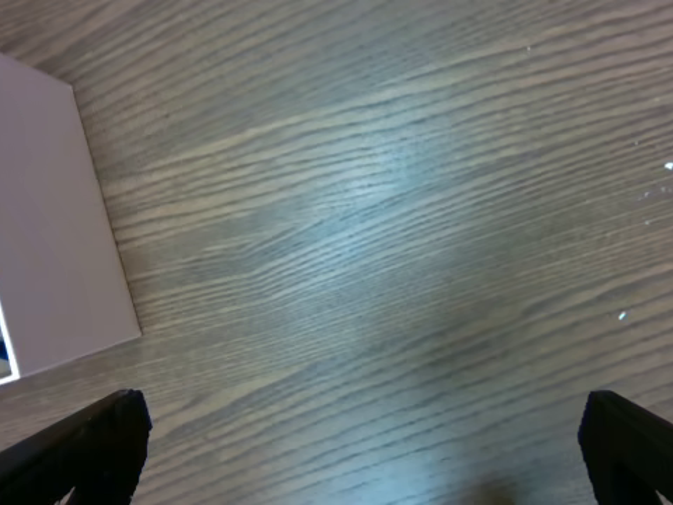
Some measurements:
**Please report the distance between the lens and pixel column 34, row 337. [inches]**
9.3 inches

**Please report the distance between the lens and pixel column 662, row 239. [inches]**
10.7 inches

**Please report the distance between the lens and pixel column 407, row 97. [inches]**
11.6 inches

**Please report the distance between the lens and pixel column 248, row 163. [inches]**
12.2 inches

**Please report the distance between the lens and pixel column 363, row 145. [inches]**
11.8 inches

**Please report the distance between the lens and pixel column 623, row 313. [inches]**
10.9 inches

**Give an estimate of the distance between pixel column 248, row 163 and pixel column 407, row 97. [inches]**
4.5 inches

**How far off is pixel column 243, row 180 from whoever took this picture in inches?**
12.3 inches

